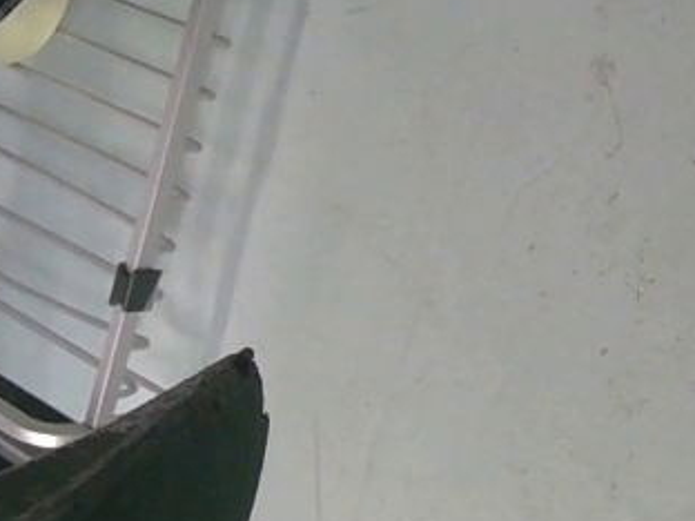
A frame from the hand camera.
The z-distance from the camera to the spot at pixel (553, 254) is 39.3 cm.
Between the spot at pixel (373, 197) and the rack at pixel (41, 221), the object deeper in the scene is the rack at pixel (41, 221).
The spot at pixel (404, 192) and the spot at pixel (61, 308) differ in depth, and the closer of them is the spot at pixel (404, 192).
The spot at pixel (604, 43) is at a depth of 37.5 cm.
The spot at pixel (484, 188) has a depth from the camera of 41.1 cm.
Measured in 3D, the distance from the spot at pixel (373, 197) to the spot at pixel (609, 96) is 12.1 cm.
